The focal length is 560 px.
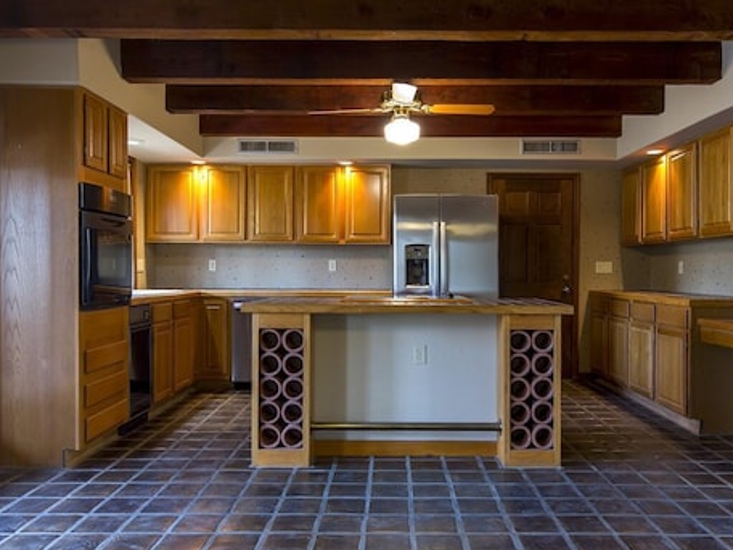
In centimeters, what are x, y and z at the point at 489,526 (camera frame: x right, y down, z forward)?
(53, 107, 238)

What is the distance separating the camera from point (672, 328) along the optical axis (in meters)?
3.87

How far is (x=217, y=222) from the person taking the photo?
222 inches

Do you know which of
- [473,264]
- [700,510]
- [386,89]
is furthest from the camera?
[473,264]

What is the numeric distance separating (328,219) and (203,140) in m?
1.35

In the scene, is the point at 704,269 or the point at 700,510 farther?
the point at 704,269

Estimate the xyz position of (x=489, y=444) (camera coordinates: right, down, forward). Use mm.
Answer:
(730, 1000, 3281)

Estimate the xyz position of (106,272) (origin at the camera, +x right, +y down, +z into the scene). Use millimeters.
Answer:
(-1547, -16, 3557)

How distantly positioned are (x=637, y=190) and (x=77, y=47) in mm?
4625

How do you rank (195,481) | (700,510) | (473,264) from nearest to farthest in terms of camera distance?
(700,510) < (195,481) < (473,264)

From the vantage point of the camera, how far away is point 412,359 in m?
3.33

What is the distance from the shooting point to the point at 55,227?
3294 mm

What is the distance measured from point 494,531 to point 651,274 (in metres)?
4.15

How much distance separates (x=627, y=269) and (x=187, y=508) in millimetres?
4712

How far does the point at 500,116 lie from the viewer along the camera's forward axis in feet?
16.1

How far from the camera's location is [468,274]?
202 inches

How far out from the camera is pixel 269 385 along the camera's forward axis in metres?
3.27

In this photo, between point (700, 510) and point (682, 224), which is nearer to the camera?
point (700, 510)

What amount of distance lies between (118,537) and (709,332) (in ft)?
11.4

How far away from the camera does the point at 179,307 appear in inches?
192

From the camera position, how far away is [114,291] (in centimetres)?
365

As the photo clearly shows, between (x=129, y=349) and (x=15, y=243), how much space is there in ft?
3.18
